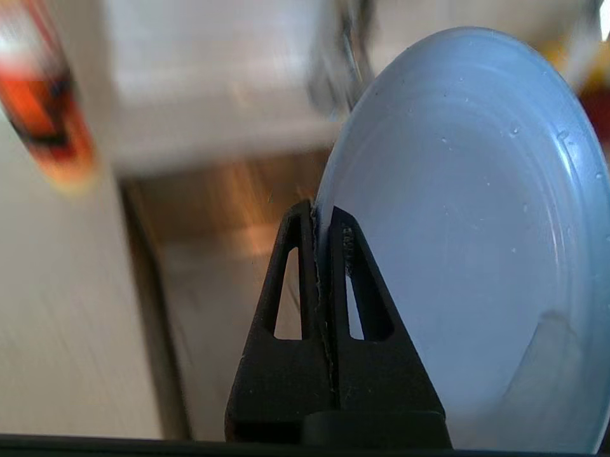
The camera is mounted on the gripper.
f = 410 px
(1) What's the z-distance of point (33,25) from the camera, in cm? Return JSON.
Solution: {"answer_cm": 26.9}
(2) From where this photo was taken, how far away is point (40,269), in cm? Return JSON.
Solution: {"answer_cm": 35.3}
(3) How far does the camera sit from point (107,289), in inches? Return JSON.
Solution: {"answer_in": 14.0}
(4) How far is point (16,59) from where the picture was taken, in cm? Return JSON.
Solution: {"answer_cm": 27.0}
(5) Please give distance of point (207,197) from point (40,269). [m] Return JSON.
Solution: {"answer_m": 0.209}
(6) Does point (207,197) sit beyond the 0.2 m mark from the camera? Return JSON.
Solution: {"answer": true}
